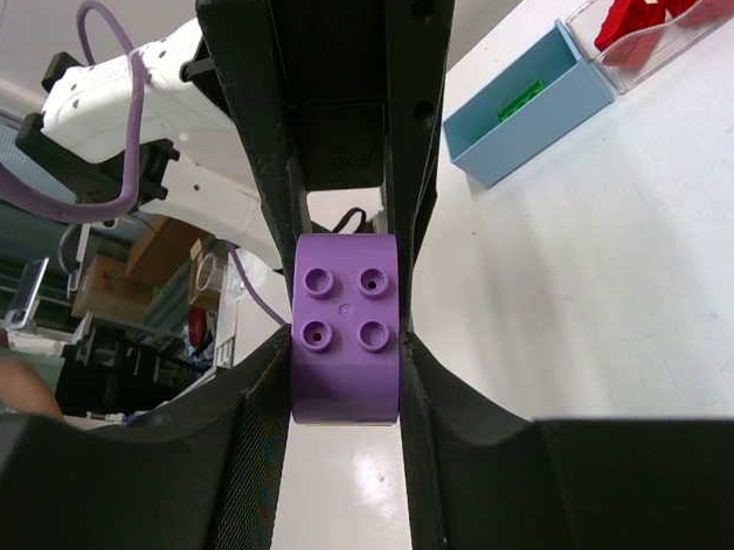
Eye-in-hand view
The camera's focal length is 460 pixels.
What is the depth value of the surface at (617,79)? Round it. Reply in plain English. Answer: The distance between the lens and the surface at (617,79) is 18 in.
Is the surface at (198,396) less than 7 in away from where the picture was taken? Return a boolean. Answer: True
What distance separates the surface at (143,207) from the camera? Round it. Reply in plain English. Answer: The depth of the surface at (143,207) is 18 in.
I need the actual distance from the surface at (617,79) to the surface at (30,312), not the on-screen one. Round it. Reply in plain English. Answer: Going straight from the surface at (617,79) to the surface at (30,312) covers 131 in.
The surface at (270,155) — depth? Round it. Reply in plain English. Answer: The estimated depth of the surface at (270,155) from the camera is 6 in.
Depth to the surface at (679,299), please. Round it. Reply in plain English. Answer: The surface at (679,299) has a depth from the camera of 15 in.
Find out if the surface at (234,355) is farther than 85 in from the camera
Return a boolean. Answer: False
